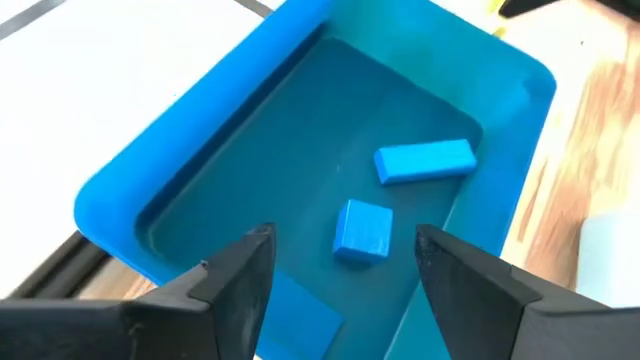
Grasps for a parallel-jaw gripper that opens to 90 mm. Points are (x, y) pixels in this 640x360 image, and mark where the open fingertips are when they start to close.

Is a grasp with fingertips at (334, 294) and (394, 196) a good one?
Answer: Yes

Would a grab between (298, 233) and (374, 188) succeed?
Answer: No

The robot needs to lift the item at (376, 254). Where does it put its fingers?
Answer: [[318, 228], [395, 245]]

